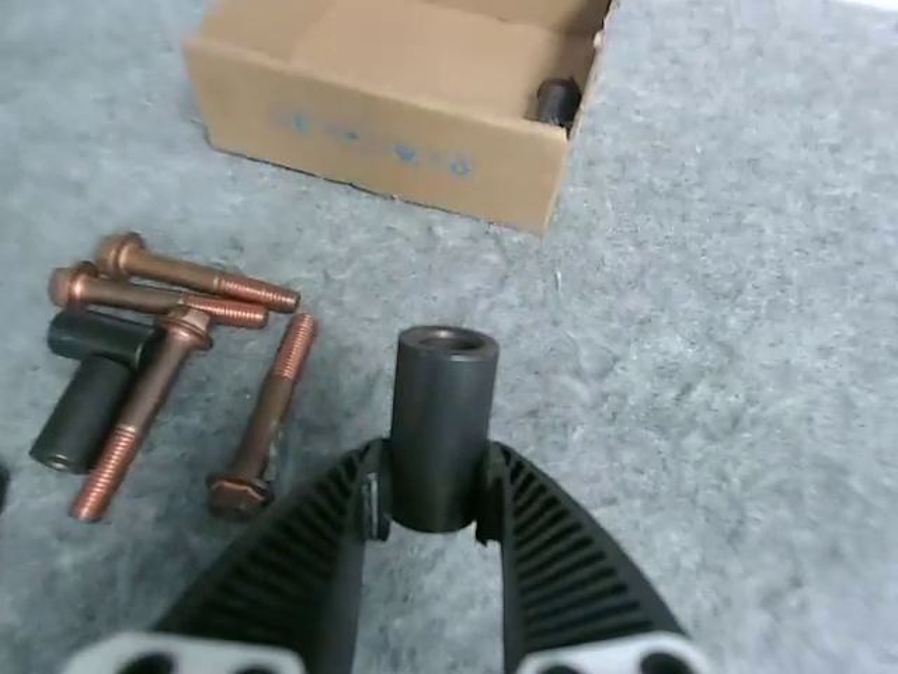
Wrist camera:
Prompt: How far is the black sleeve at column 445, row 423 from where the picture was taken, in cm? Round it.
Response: 11 cm

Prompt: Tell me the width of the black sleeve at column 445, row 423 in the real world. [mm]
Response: 18 mm

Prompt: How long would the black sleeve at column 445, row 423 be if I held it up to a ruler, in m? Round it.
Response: 0.04 m

